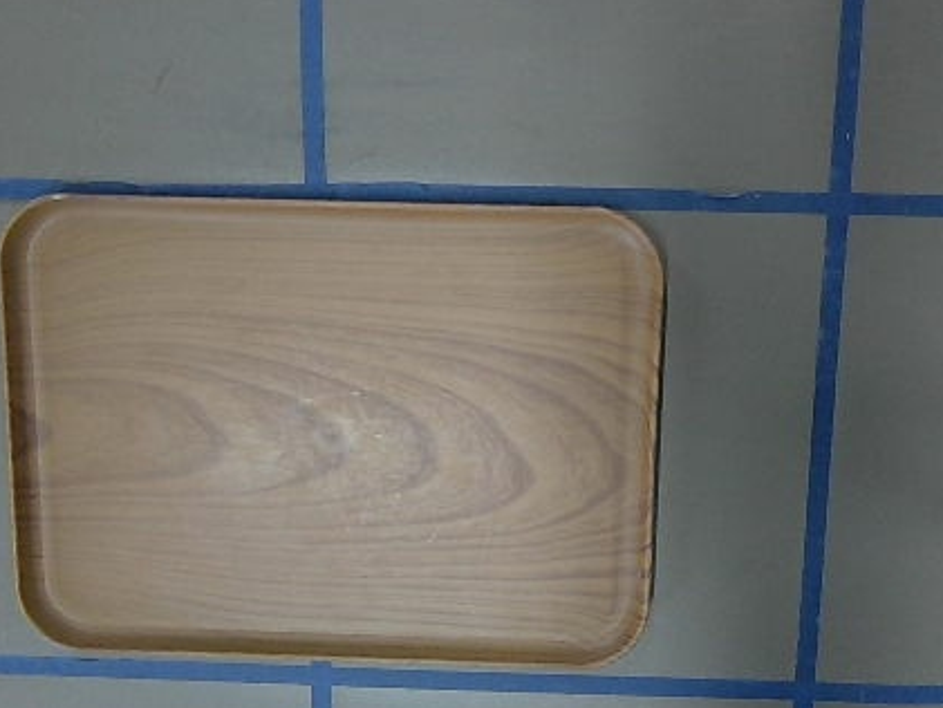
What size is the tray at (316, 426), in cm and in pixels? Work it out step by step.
Real size: about 31.3 cm
Edge pixels: (9, 420), (654, 439)
Size in pixels = sqrt((654 - 9)^2 + (439 - 420)^2) = 645 px
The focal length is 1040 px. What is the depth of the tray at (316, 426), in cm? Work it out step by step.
Depth = focal length * real size / size in pixels = 1040 * 31.3 / 645 = 50.5 cm
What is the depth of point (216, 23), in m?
0.48
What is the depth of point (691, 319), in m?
0.49
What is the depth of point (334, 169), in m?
0.48
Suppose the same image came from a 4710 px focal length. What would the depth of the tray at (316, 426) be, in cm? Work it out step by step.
Depth = focal length * real size / size in pixels = 4710 * 31.3 / 645 = 228.6 cm
